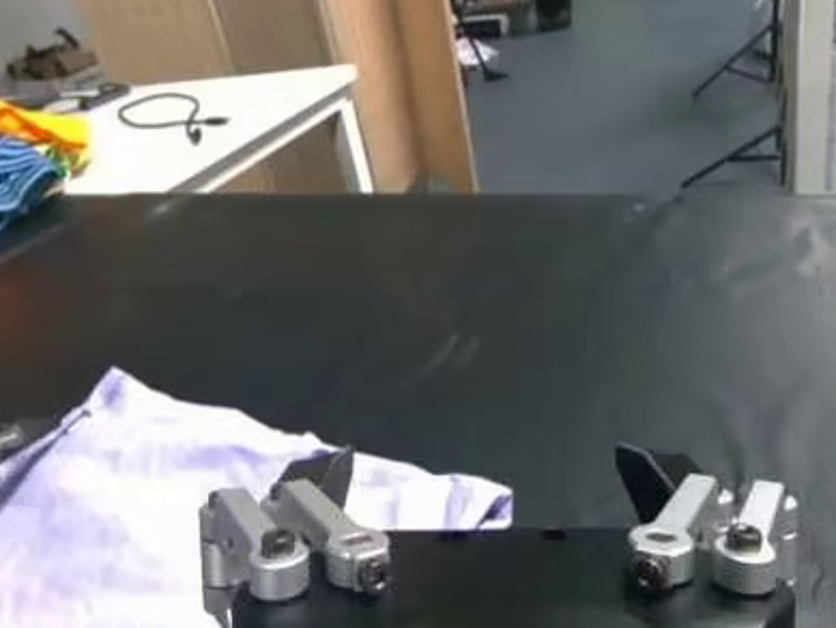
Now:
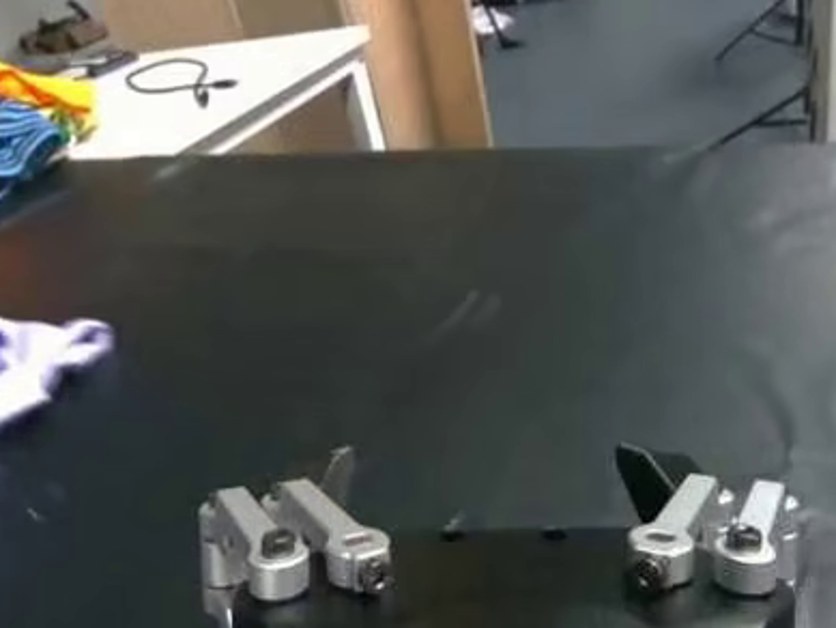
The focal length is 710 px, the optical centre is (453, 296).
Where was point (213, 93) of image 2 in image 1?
[206, 130]
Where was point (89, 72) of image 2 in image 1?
[81, 104]
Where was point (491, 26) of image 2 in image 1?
[475, 58]
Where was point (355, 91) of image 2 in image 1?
[343, 128]
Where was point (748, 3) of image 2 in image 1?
[725, 39]
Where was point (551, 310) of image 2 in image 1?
[527, 353]
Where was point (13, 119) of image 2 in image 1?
[11, 155]
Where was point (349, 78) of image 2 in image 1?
[337, 115]
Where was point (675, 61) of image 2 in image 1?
[654, 96]
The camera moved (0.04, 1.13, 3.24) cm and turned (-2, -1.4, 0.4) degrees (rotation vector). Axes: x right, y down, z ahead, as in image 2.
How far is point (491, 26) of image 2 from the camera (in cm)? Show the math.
Match in image 1: (475, 58)
Lens distortion: small
Corrected for the turn = (475, 58) rotated by (2, 1.4, -0.4) degrees = (491, 30)
Disparity in y = 30 - 26 = 4 px, too small to triangulate
Depth ~ 413.1 cm
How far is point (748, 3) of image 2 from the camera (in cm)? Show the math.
Match in image 1: (725, 39)
Lens distortion: small
Corrected for the turn = (725, 39) rotated by (2, 1.4, -0.4) degrees = (747, 6)
Disparity in y = 6 - 3 = 3 px, too small to triangulate
Depth ~ 377.3 cm
